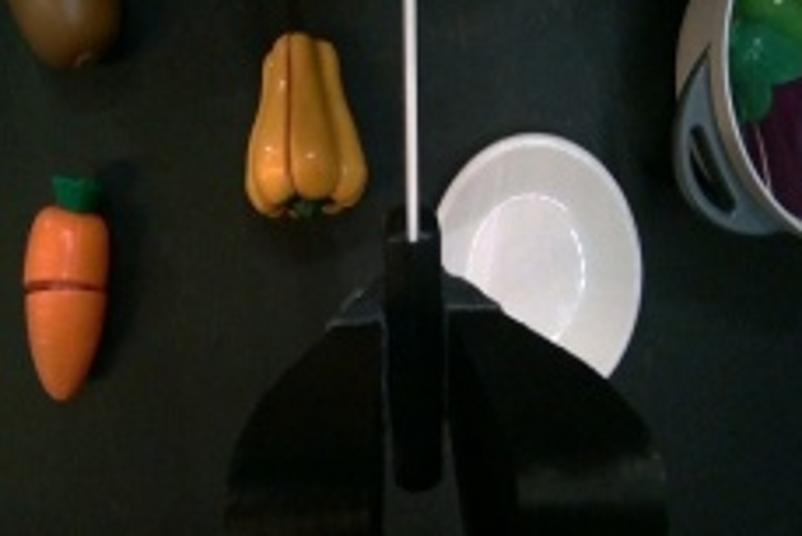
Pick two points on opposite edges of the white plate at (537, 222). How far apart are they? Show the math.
Actual size ≈ 9.5 cm
Edge pixels: (456, 176), (640, 292)
Size in pixels = √((640 − 456)² + (292 − 176)²) = 218 px
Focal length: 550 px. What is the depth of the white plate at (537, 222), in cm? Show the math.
Depth = focal length × actual size ÷ size in pixels = 550 × 9.5 ÷ 218 = 24.0 cm
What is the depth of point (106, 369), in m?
0.268
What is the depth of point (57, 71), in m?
0.264
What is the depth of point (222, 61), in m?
0.262
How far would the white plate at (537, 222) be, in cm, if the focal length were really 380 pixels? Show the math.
Depth = focal length × actual size ÷ size in pixels = 380 × 9.5 ÷ 218 = 16.6 cm
